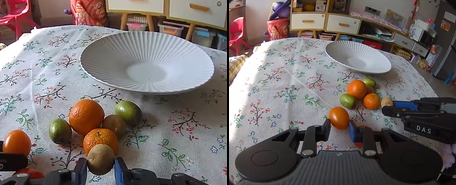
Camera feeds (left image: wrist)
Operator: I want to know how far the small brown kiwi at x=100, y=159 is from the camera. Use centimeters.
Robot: The camera is 12.9 cm from the small brown kiwi at x=100, y=159.
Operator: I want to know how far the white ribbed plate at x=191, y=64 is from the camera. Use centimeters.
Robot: The camera is 29.4 cm from the white ribbed plate at x=191, y=64.
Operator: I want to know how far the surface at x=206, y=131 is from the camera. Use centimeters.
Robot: The camera is 21.6 cm from the surface at x=206, y=131.
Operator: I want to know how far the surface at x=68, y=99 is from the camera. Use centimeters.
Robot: The camera is 26.9 cm from the surface at x=68, y=99.
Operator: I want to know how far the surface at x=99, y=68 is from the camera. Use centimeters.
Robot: The camera is 28.9 cm from the surface at x=99, y=68.
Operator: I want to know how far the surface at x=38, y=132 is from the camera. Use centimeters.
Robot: The camera is 22.4 cm from the surface at x=38, y=132.
